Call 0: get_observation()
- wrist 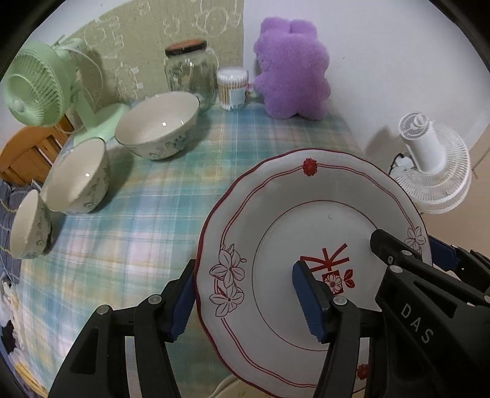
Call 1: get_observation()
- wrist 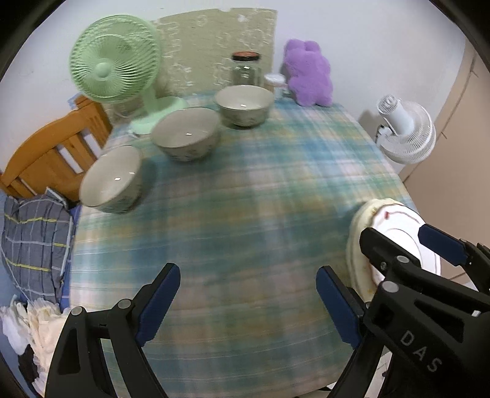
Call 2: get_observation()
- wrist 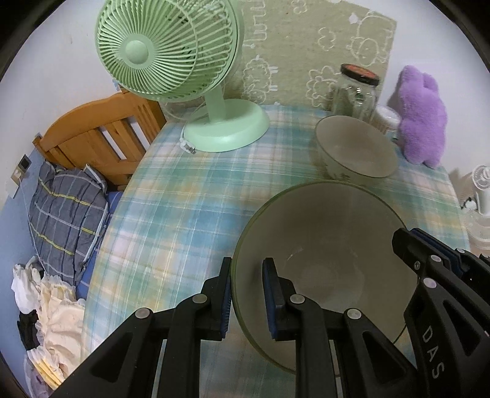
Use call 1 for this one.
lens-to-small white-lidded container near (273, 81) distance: 15.6 inches
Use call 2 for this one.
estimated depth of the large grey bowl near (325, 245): 5.7 inches
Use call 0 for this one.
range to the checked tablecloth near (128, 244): 7.9 inches
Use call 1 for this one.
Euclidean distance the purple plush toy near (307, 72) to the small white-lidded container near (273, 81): 3.9 inches
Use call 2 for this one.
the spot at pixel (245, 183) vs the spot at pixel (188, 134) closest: the spot at pixel (245, 183)
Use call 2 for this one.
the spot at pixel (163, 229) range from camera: 9.7 inches
